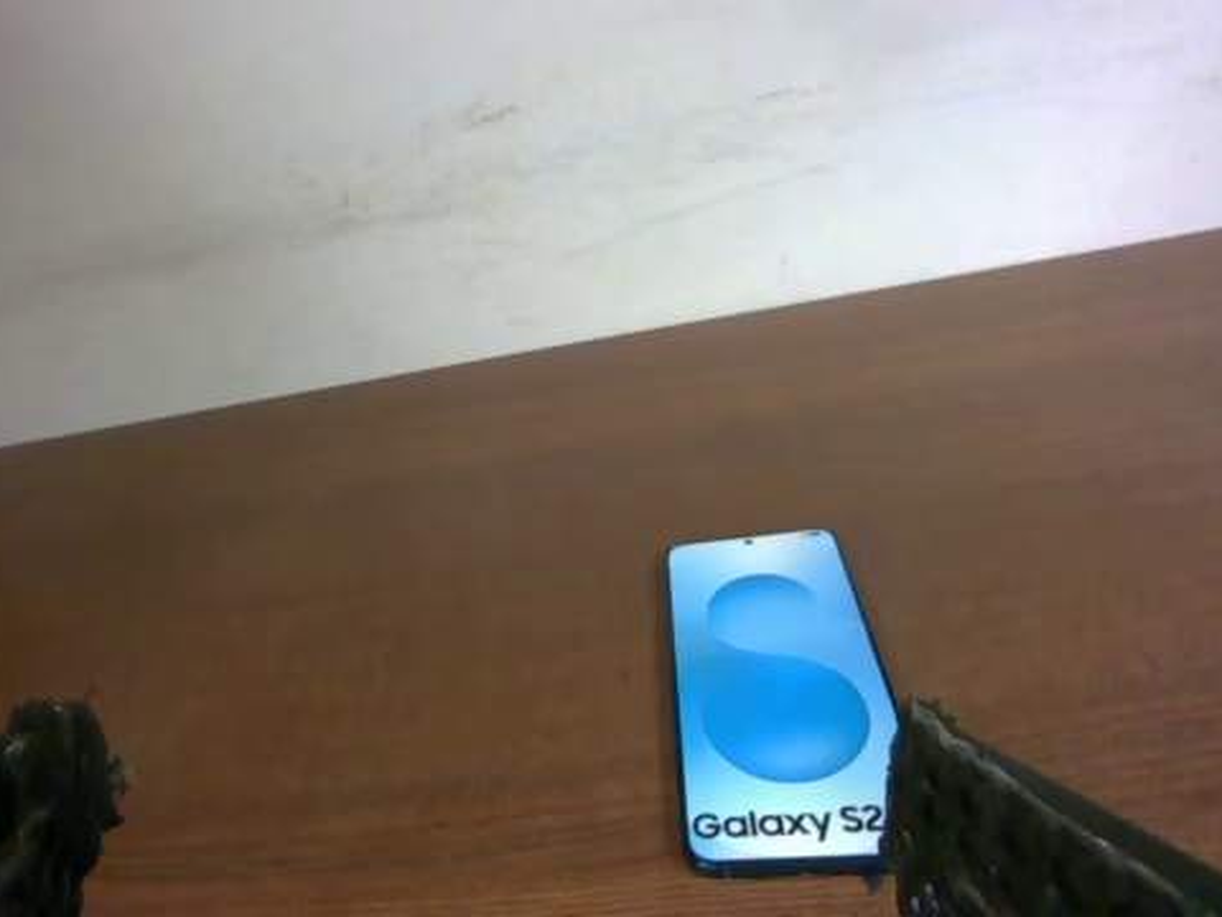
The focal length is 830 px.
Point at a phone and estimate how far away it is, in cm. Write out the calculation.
Location: (785, 704)
Opposite edges: (678, 710), (892, 698)
Size in the image = sqrt((892 - 678)^2 + (710 - 698)^2) = 214 px
True size: about 7.3 cm
Distance = focal length * true size / size in the image = 830 * 7.3 / 214 = 28.3 cm
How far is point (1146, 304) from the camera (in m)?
0.49
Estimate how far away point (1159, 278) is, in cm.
51.4
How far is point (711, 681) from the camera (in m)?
0.31
